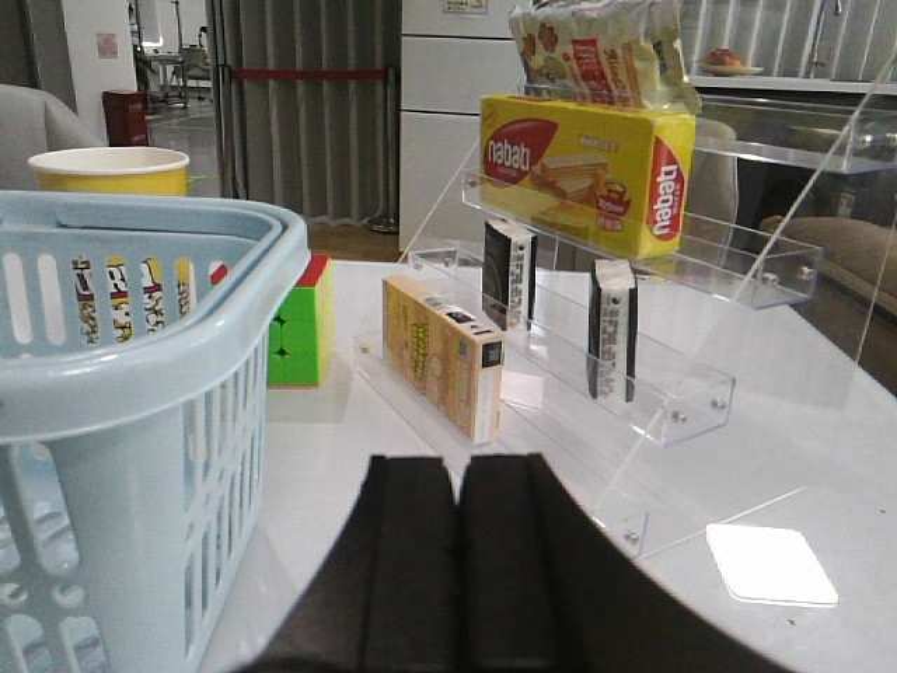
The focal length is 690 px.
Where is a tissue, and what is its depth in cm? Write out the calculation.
Pixel: (508, 274)
Opposite edges: (508, 222), (508, 328)
Apparent size = 328 - 222 = 106 px
Actual size ~ 7.9 cm
Distance from the camera = focal length * actual size / apparent size = 690 * 7.9 / 106 = 51.4 cm
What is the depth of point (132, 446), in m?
0.217
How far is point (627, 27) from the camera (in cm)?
46.4
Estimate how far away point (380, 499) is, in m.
0.100
